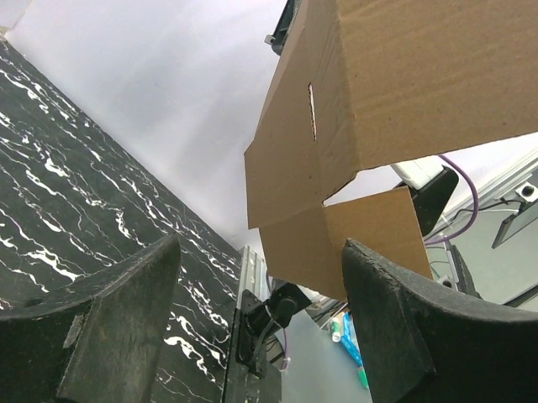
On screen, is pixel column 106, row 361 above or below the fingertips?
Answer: below
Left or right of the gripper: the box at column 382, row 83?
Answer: right
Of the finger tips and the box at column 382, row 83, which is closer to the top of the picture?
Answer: the box at column 382, row 83
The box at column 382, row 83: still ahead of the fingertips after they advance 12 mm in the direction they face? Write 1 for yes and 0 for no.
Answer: 1
